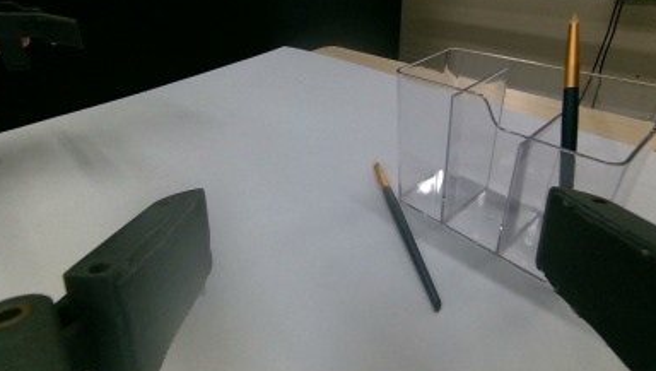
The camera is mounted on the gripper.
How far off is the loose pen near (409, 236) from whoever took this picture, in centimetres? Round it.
25cm
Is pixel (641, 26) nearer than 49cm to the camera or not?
nope
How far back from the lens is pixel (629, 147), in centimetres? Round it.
19cm
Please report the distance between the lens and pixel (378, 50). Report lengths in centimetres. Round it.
133cm
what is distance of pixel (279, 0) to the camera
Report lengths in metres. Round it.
0.98m
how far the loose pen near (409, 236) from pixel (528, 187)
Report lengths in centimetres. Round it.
8cm
